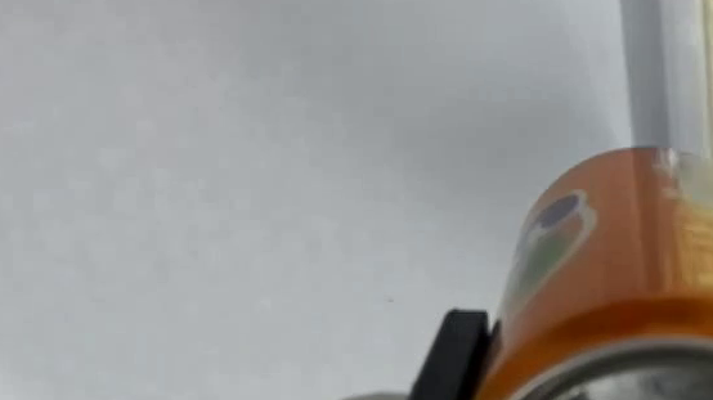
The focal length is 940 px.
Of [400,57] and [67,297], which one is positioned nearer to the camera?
[400,57]

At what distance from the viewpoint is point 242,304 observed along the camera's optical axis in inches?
11.68

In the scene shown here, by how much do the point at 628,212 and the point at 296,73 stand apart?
13.5 cm

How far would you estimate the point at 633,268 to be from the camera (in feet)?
0.439

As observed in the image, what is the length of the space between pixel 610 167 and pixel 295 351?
14.7cm

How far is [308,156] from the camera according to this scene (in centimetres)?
27.7

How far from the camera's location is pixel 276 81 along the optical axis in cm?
27.1

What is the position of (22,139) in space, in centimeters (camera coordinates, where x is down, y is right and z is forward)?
(-1.7, -9.6, 28.9)

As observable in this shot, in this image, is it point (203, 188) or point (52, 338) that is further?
point (52, 338)

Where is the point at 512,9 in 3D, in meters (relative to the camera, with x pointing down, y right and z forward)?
(-0.052, 0.043, 0.254)

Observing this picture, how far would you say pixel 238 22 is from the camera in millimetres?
267

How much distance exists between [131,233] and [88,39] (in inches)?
2.29

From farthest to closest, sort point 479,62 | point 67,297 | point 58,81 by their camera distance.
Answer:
point 67,297 → point 58,81 → point 479,62

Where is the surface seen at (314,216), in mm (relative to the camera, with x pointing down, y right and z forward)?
(5, -12, 283)

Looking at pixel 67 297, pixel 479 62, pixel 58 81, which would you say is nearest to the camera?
pixel 479 62

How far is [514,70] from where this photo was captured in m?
0.259

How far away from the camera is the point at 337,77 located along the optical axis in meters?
0.268

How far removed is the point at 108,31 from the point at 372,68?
0.074 meters

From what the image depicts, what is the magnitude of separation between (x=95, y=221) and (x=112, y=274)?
0.057 ft

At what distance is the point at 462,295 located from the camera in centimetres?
28.4

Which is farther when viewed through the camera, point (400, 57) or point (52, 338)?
point (52, 338)

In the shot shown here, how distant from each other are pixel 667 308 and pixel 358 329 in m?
0.178

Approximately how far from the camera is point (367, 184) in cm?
27.7
